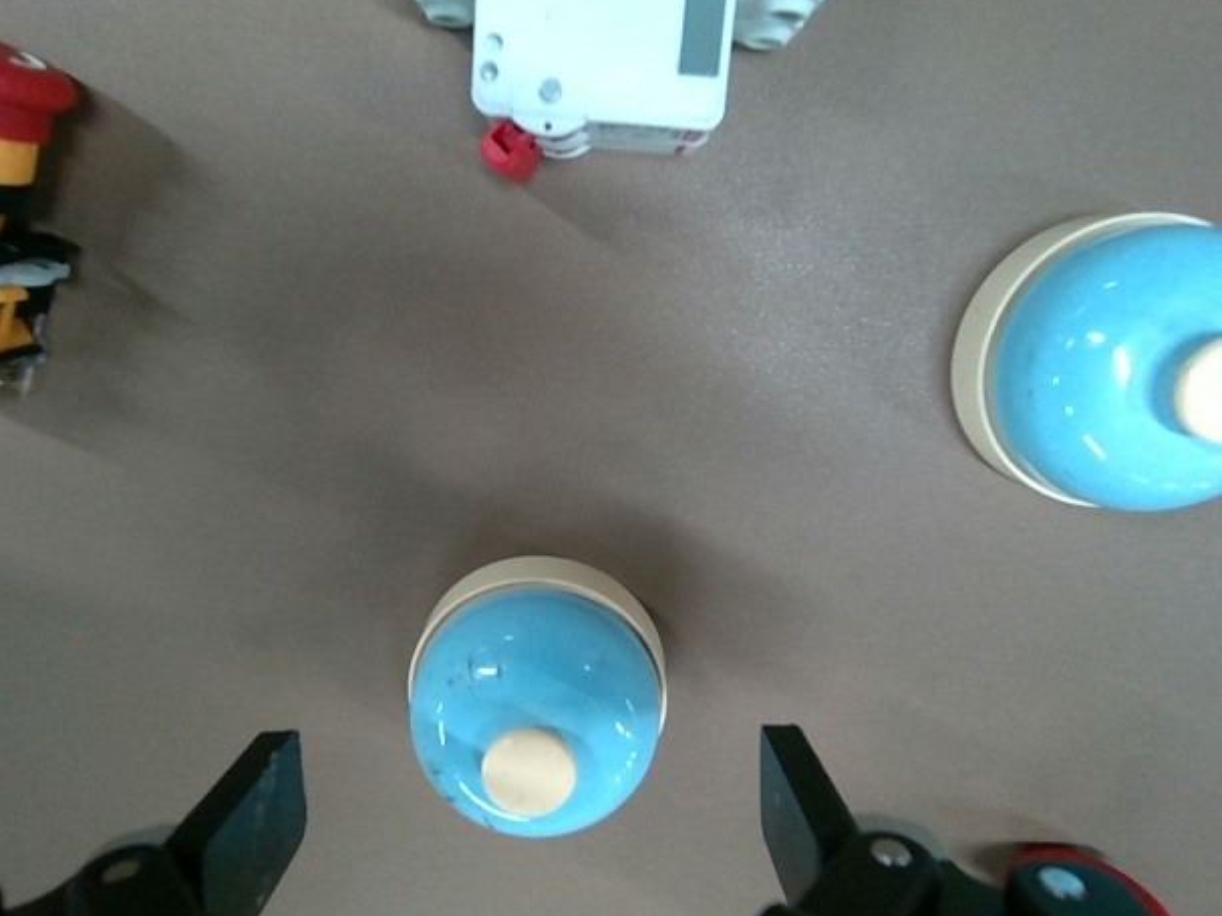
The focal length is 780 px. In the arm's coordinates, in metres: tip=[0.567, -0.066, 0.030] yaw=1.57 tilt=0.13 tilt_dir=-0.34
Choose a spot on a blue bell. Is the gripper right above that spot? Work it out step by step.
Blue bell: at (538, 701)
Going straight down, the gripper lands at: (530, 741)
Gap right in the image ≈ 0.002 m
Gap up in the image ≈ 0.008 m
Image right, in the arm's axes = (cos(yaw), sin(yaw)) = (cos(1.57), sin(1.57)) = (0.001, 1.000)
Image up, in the arm's axes = (-sin(yaw), cos(yaw)) = (-1.000, 0.001)
Move = gap right × image right + gap up × image up = 0.002 × (0.001, 1.000) + 0.008 × (-1.000, 0.001) = (-0.008, 0.002) m
Target = tip + move = (0.567, -0.066) + (-0.008, 0.002) = (0.559, -0.064) m
Length of the move = √((-0.008)² + 0.002²) = 0.008 m
Lined up (within 0.02 m)? 0.008 < 0.02, so yes
